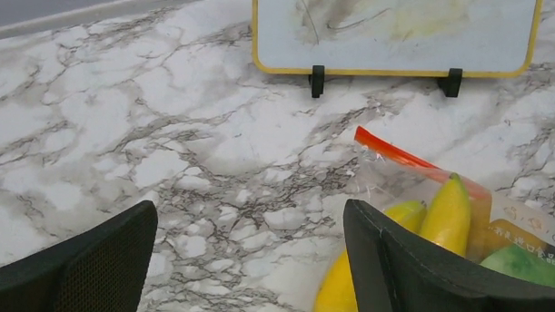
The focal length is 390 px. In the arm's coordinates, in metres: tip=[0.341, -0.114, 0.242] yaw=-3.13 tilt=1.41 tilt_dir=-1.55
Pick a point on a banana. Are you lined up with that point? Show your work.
Banana: at (445, 227)
Going straight down, the gripper lands at: (271, 310)
Offset right in the image: about 0.128 m
Offset up in the image: about 0.040 m
Image right, in the arm's axes = (cos(yaw), sin(yaw)) = (cos(-3.13), sin(-3.13)) = (-1.000, -0.012)
Image up, in the arm's axes = (-sin(yaw), cos(yaw)) = (0.012, -1.000)
Move = offset right * image right + offset up * image up = 0.128 * (-1.000, -0.012) + 0.040 * (0.012, -1.000) = (-0.128, -0.042) m
Goal = tip + move = (0.341, -0.114) + (-0.128, -0.042) = (0.213, -0.156) m
Length of the move = sqrt((-0.128)^2 + (-0.042)^2) = 0.135 m
Lined up (within 0.02 m)? 0.135 >= 0.02, so no
